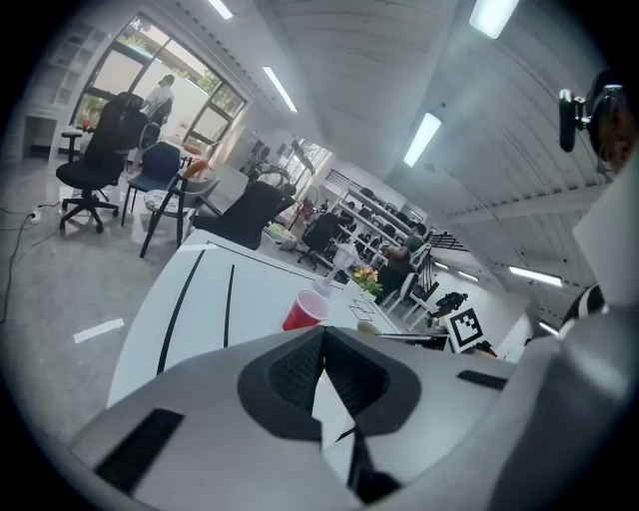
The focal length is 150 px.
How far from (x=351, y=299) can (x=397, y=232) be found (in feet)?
10.089

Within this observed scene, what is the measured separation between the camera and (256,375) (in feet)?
0.172

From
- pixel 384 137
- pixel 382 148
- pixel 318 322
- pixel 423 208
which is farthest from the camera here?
pixel 423 208

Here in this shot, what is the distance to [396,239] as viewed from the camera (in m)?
3.197

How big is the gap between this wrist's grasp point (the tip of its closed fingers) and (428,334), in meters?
0.218

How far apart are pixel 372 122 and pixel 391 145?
0.551m

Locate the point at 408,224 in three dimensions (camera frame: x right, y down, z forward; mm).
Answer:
(1989, -715, 3137)

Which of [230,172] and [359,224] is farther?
[359,224]

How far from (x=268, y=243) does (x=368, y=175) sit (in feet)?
10.991

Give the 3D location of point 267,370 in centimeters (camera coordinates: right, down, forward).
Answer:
(-2.4, 5.0, 5.4)

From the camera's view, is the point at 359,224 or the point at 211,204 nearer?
the point at 211,204

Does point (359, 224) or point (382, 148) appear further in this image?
point (359, 224)

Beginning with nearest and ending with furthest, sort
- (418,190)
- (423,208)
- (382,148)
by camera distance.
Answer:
(382,148)
(418,190)
(423,208)

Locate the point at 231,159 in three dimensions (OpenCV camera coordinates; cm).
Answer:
(-227.2, -242.0, 308.4)

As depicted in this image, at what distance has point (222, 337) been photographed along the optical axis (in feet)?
0.588

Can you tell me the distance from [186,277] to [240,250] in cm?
20.1

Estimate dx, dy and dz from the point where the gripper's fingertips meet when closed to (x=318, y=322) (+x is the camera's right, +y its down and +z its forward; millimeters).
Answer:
(-14, 64, 138)

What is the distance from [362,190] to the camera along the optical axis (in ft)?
10.601

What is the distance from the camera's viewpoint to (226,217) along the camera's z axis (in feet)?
2.889

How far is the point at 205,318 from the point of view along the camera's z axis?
0.184 m

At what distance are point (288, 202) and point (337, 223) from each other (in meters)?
2.051

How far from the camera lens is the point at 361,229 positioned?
3323mm

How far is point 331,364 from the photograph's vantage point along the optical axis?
0.091 m

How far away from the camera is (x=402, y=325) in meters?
3.160

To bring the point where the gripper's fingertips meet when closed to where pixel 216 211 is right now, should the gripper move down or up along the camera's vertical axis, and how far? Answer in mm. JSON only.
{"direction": "up", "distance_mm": 351}

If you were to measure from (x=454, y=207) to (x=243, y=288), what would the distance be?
152.38 inches

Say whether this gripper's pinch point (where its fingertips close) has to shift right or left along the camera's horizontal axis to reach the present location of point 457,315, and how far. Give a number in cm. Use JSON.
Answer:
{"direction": "right", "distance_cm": 21.6}
